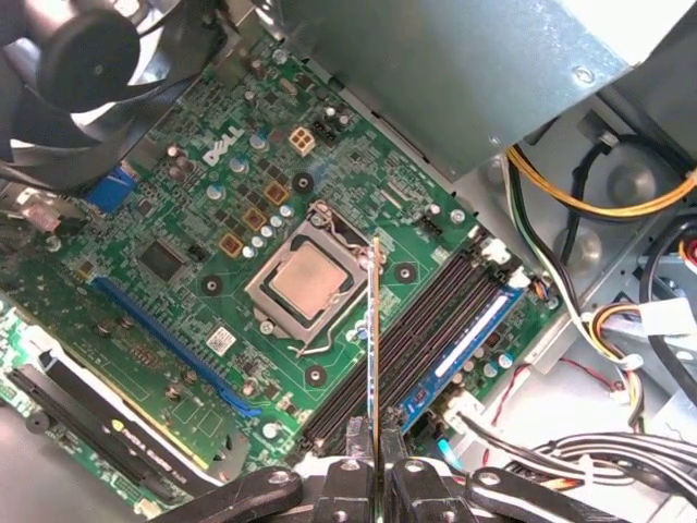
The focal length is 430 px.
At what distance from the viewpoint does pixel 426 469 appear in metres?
0.109

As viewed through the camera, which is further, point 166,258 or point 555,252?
point 555,252

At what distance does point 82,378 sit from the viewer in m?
0.164

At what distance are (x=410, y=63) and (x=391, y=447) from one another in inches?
5.72

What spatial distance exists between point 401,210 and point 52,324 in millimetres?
171

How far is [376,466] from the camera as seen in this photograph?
12.8 centimetres

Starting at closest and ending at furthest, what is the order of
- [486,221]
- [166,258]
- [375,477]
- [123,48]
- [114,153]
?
1. [375,477]
2. [123,48]
3. [114,153]
4. [166,258]
5. [486,221]

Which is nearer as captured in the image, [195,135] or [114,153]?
[114,153]

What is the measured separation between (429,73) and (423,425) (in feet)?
0.555

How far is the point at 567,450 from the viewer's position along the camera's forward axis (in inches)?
7.79

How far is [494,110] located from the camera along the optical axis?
0.520ft

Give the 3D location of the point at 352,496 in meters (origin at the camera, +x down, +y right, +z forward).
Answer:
(0.050, 0.001, 0.093)

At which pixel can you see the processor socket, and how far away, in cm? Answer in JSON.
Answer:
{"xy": [306, 278], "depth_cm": 23.3}

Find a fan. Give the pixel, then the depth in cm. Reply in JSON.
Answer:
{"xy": [82, 56], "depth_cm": 12.9}

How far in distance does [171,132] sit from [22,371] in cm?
14.7

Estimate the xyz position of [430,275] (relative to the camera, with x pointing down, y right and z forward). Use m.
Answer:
(0.004, 0.047, 0.242)

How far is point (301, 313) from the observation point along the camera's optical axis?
0.767ft

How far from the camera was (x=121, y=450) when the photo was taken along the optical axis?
0.222 m

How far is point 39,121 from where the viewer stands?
0.144 m
